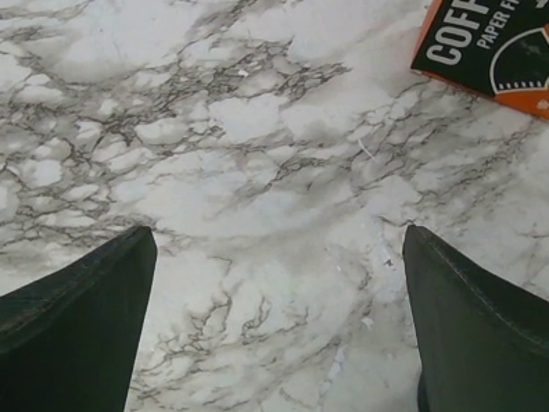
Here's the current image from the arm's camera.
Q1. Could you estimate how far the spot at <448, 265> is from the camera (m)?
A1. Estimated at 0.111m.

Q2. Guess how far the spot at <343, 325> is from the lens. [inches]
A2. Estimated at 15.5in.

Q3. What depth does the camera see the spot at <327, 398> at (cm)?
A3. That's 37.8cm.

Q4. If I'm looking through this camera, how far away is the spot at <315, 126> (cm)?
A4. Its depth is about 44.1cm.

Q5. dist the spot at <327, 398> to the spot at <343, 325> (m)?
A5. My estimate is 0.050m.

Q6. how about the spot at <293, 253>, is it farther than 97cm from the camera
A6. No.

